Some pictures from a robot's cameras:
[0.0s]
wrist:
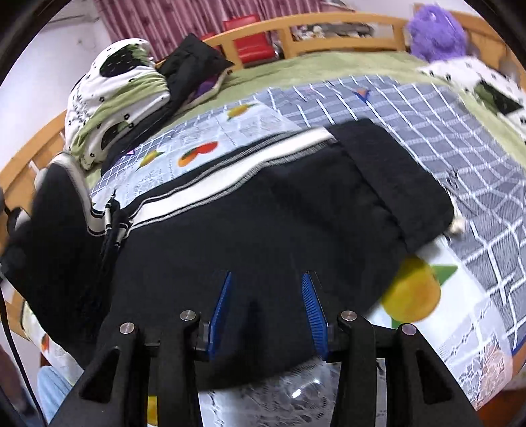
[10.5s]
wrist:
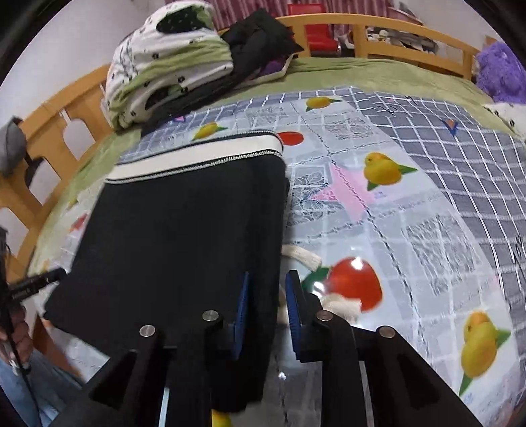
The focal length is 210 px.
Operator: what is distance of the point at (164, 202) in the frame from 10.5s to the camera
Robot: Estimated at 20.6cm.
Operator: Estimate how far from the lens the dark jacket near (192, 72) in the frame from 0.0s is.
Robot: 59.1cm or so.
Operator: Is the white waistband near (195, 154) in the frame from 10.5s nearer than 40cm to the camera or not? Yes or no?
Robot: yes
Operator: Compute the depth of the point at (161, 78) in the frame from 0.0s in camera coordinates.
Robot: 58.0cm.
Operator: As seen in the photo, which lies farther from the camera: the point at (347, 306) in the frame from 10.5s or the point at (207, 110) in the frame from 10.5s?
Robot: Farther: the point at (207, 110) in the frame from 10.5s
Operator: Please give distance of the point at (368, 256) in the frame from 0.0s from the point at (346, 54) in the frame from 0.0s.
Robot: I get 102.6cm.
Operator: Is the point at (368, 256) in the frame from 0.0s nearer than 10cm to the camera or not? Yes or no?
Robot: no
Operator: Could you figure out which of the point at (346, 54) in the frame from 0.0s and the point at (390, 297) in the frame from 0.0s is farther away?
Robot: The point at (346, 54) in the frame from 0.0s, by depth.
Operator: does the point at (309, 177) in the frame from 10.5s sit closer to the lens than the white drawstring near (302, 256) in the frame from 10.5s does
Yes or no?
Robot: no
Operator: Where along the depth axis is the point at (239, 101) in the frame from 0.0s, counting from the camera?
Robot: 50.9cm.
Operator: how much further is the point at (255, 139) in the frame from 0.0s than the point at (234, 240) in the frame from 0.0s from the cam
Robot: About 14.4cm.
